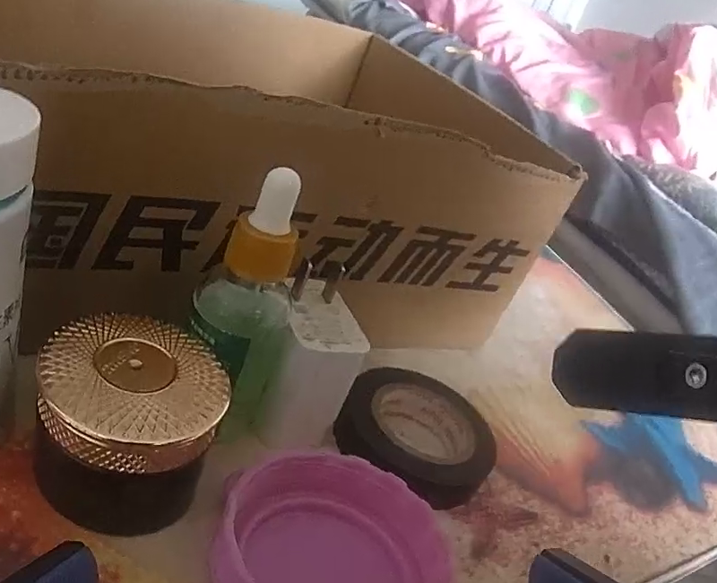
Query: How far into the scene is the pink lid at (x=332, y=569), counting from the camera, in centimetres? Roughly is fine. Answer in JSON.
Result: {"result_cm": 20}
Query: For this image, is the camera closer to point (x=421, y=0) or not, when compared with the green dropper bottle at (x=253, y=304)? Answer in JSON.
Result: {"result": false}
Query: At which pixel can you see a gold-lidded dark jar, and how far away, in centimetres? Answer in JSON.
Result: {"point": [124, 430], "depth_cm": 16}
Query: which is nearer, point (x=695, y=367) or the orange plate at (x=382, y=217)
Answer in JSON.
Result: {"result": null}
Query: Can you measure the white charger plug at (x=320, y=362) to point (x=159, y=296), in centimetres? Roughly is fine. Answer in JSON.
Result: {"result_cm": 7}
